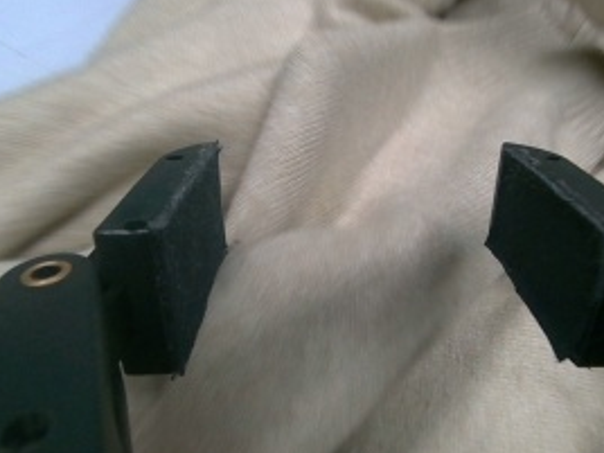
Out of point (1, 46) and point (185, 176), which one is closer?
point (185, 176)

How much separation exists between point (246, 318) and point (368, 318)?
0.117 ft

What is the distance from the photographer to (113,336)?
7.4 centimetres

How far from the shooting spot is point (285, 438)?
0.408 ft

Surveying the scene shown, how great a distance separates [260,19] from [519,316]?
5.48 inches

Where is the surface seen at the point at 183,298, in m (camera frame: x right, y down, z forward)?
(-0.021, 0.013, 0.088)

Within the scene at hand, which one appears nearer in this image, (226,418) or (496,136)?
(226,418)

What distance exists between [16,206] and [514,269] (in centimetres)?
14.5

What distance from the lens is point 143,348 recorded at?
0.273 feet

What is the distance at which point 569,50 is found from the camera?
180 mm

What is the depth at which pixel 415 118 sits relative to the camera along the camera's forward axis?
17.0cm

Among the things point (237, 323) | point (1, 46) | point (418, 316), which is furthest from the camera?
point (1, 46)

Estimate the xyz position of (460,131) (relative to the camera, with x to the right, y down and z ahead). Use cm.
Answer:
(5.5, -3.3, 16.6)

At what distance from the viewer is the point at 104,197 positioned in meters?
0.162

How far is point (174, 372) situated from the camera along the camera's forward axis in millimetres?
84

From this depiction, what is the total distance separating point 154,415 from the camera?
0.108 m

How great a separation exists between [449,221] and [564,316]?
0.057m

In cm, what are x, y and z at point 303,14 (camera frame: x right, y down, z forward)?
(0.1, -8.0, 18.2)

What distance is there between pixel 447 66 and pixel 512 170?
92 mm

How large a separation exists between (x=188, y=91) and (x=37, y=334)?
113 millimetres

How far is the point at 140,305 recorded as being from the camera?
0.265 ft

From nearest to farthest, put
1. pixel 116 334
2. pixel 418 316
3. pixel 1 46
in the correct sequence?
pixel 116 334
pixel 418 316
pixel 1 46

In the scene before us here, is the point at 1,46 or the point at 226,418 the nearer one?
the point at 226,418
